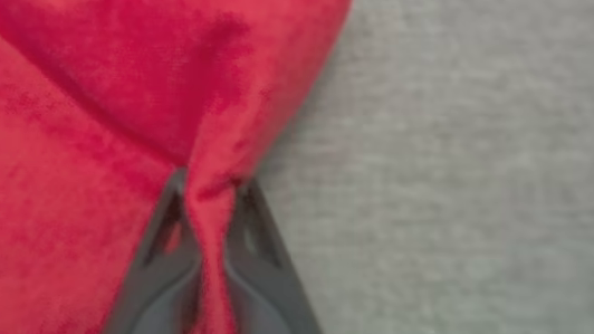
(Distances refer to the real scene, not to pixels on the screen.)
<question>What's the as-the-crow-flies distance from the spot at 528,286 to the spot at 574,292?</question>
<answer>approx. 7 mm</answer>
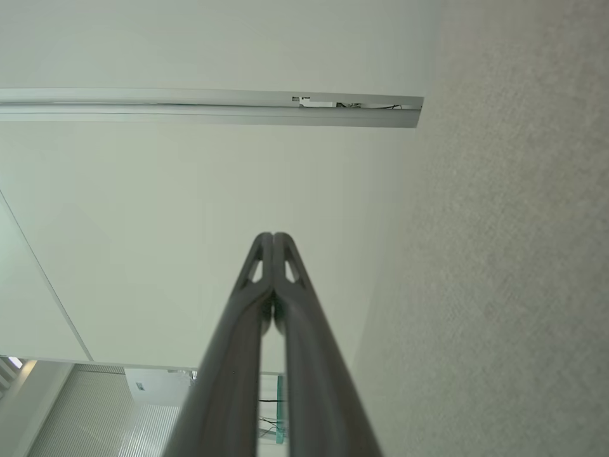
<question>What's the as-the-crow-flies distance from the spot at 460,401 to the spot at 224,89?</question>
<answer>approx. 629 mm</answer>
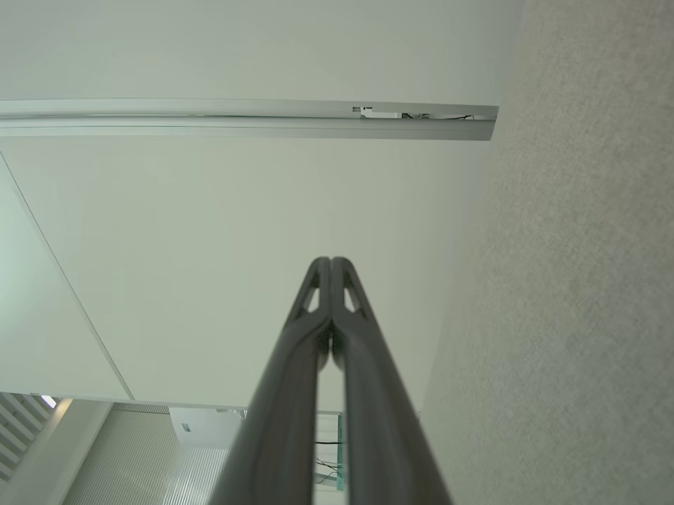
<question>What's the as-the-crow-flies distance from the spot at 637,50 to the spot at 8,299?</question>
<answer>approx. 1404 mm</answer>
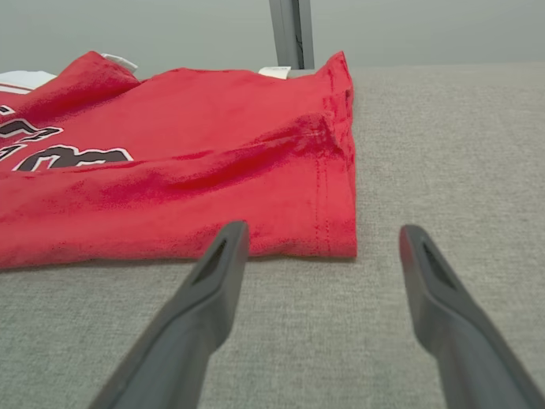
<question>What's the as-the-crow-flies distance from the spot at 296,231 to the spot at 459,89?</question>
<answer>approx. 219 mm</answer>
